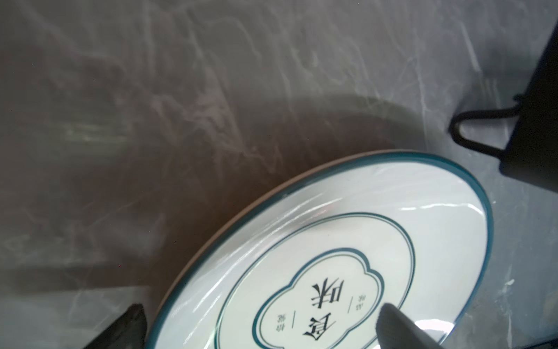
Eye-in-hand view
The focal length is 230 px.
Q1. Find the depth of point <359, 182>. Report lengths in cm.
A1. Approx. 10.0 cm

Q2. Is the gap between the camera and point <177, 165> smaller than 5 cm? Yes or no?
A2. No

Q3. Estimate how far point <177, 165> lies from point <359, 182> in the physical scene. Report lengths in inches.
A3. Approx. 2.9 in

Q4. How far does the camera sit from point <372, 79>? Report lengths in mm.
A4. Approx. 104 mm

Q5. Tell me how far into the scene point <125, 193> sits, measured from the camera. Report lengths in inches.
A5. Approx. 3.4 in

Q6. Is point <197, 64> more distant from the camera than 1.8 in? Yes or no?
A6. Yes

